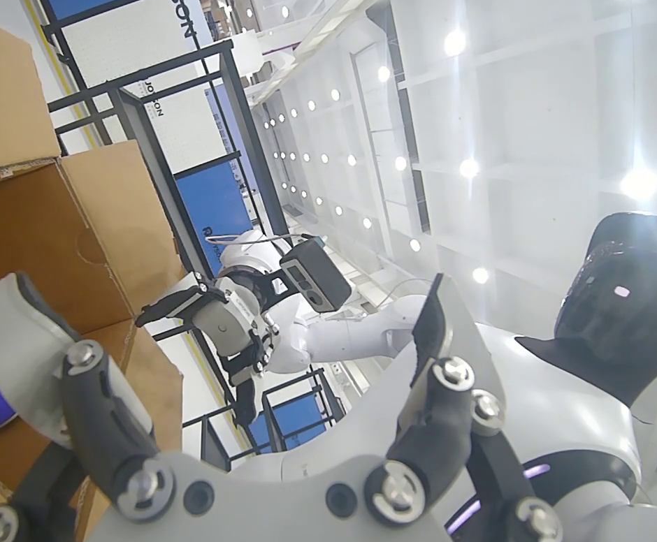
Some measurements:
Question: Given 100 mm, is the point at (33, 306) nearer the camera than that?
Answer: Yes

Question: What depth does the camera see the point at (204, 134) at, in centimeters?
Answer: About 275.0 cm

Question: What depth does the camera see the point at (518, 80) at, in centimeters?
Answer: About 429.6 cm

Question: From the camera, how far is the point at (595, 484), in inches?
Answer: About 14.8 in

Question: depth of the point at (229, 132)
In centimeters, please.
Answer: About 282.2 cm

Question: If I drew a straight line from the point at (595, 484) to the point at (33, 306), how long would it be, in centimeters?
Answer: About 51.4 cm

